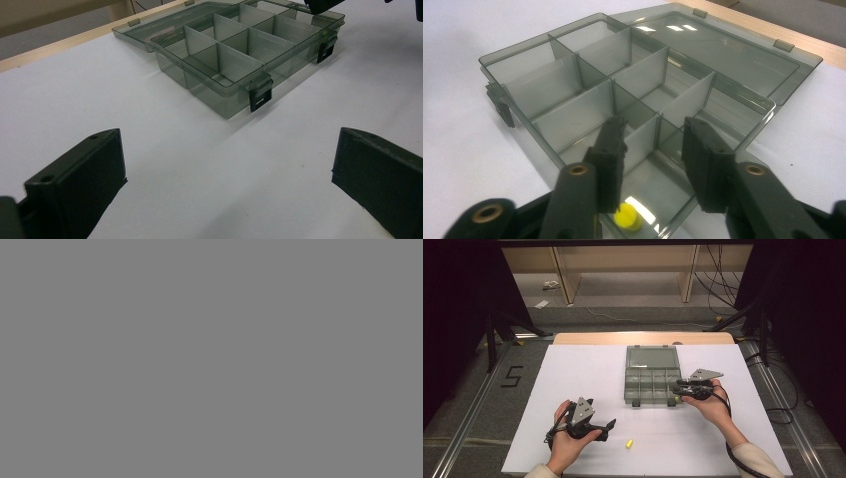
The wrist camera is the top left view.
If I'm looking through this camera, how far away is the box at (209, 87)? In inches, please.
7.5 in
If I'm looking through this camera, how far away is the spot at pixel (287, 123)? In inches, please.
8.2 in
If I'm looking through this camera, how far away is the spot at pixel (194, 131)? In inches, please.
8.2 in
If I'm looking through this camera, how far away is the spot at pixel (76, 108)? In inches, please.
9.4 in
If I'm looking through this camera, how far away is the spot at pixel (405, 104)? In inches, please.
8.5 in
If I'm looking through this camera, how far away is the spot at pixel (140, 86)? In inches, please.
10.3 in
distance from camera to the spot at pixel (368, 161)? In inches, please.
2.6 in
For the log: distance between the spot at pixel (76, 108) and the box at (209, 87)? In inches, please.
6.2 in
